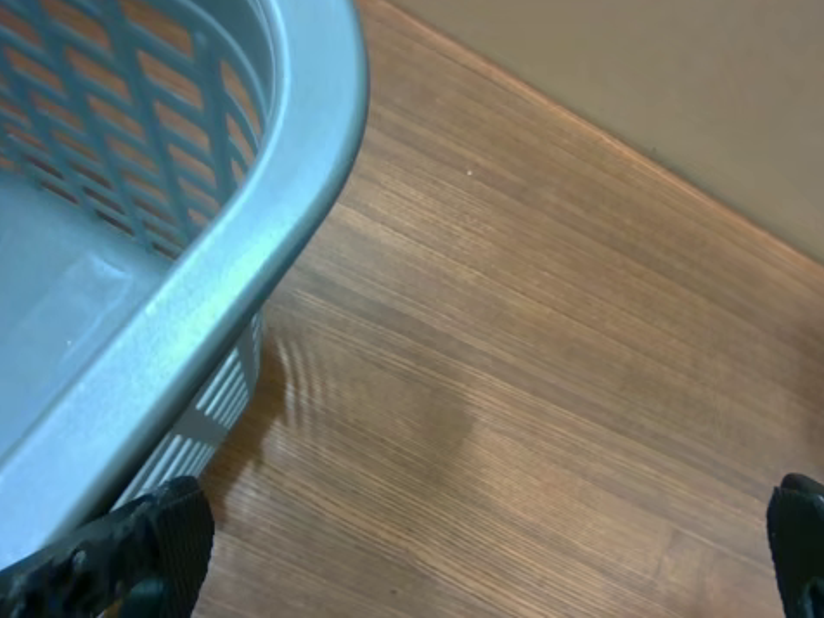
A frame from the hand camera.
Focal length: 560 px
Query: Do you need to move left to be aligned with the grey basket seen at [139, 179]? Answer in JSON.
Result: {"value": true}
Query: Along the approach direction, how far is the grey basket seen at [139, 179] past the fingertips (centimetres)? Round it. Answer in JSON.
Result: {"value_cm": 20}
